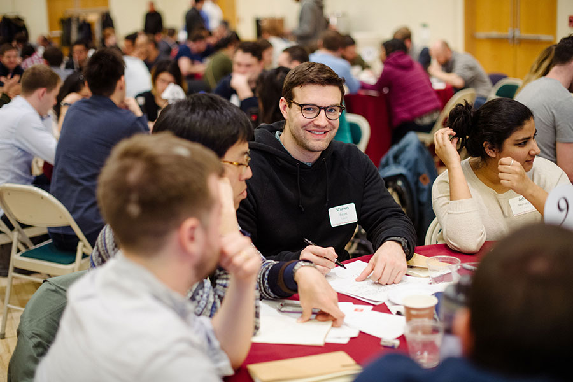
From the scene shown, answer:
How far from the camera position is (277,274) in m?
1.59

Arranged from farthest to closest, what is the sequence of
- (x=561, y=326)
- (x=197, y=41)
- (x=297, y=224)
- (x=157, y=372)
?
(x=197, y=41), (x=297, y=224), (x=157, y=372), (x=561, y=326)

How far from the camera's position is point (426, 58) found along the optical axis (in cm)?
815

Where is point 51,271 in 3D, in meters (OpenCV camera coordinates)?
(-1.25, 0.43, 2.96)

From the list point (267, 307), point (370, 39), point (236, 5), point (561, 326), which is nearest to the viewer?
point (561, 326)

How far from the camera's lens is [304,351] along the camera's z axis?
1.34 meters

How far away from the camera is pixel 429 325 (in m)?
1.27

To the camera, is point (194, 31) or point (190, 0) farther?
point (190, 0)

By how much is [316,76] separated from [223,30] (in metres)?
8.95

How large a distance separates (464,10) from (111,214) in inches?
359

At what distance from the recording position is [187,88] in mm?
6574

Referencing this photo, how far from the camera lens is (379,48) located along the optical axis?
34.3ft

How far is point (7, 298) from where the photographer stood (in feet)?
10.6

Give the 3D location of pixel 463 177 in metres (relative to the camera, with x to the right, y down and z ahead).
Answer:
(0.68, -0.05, 2.15)

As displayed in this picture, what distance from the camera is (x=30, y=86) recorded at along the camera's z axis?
12.6 ft

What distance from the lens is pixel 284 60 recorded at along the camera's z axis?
4.74 meters

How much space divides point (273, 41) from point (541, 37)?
13.5ft

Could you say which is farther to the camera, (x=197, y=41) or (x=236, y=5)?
(x=236, y=5)

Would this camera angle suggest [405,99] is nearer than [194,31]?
Yes

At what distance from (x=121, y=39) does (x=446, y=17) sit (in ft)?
30.1

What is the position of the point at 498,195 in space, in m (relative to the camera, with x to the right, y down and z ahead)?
(0.86, 0.02, 2.25)

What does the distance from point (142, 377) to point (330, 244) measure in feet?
4.93

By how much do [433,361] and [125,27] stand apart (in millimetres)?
15356
